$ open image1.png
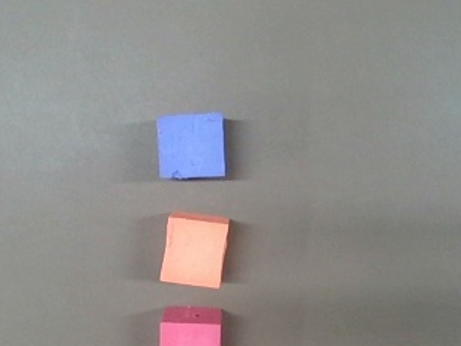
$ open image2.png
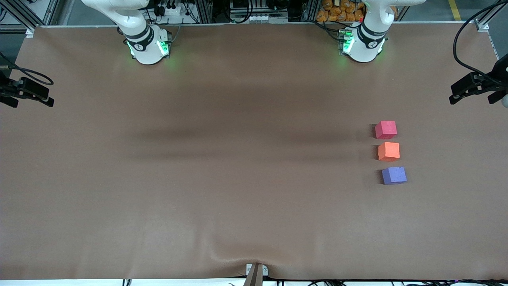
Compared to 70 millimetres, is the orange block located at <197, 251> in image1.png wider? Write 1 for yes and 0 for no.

0

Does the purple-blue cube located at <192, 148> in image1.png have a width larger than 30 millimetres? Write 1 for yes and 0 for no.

1

